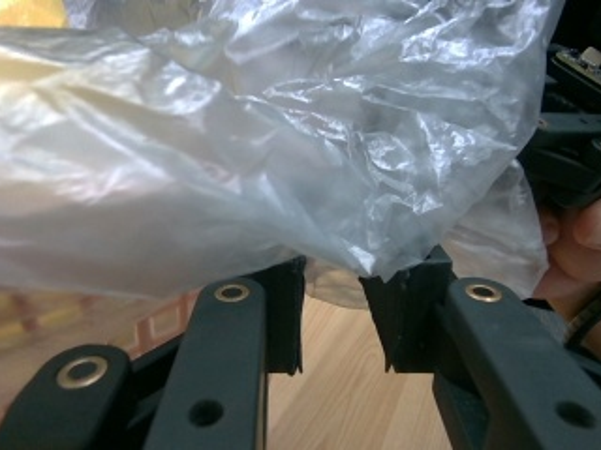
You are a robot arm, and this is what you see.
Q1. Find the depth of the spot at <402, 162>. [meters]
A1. Roughly 0.081 m.

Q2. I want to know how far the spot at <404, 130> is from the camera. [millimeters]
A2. I'd say 82 mm.

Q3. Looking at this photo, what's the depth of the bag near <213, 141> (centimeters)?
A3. That's 7.2 cm.

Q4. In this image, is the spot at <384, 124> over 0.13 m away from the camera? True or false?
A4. False

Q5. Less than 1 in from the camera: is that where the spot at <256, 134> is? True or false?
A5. False

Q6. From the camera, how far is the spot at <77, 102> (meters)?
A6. Close to 0.068 m.

